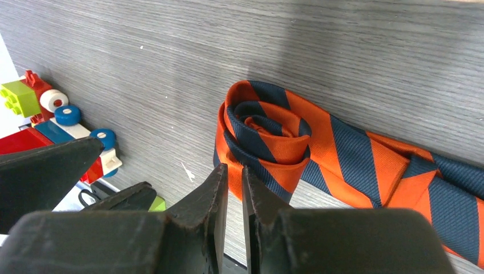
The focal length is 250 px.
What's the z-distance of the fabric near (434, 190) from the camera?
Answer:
Around 129 mm.
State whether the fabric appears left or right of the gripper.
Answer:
Right.
